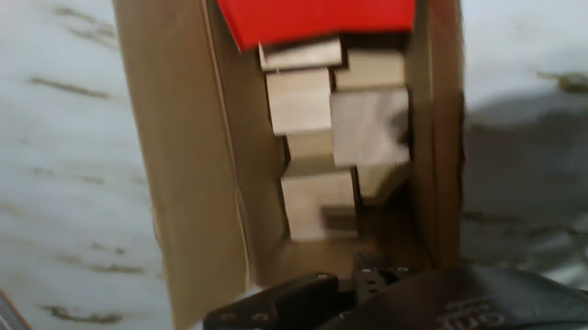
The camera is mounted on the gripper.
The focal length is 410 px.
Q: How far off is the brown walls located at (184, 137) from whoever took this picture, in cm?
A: Looks like 22.6 centimeters.
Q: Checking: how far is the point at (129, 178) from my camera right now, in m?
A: 0.434 meters.
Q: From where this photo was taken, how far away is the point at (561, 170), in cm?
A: 36.8 centimeters.
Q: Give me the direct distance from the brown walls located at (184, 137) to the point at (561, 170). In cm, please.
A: Somewhere around 32.7 centimeters.
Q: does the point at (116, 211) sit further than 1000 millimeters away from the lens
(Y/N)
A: N.
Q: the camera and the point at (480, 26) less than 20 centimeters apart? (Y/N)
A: N.
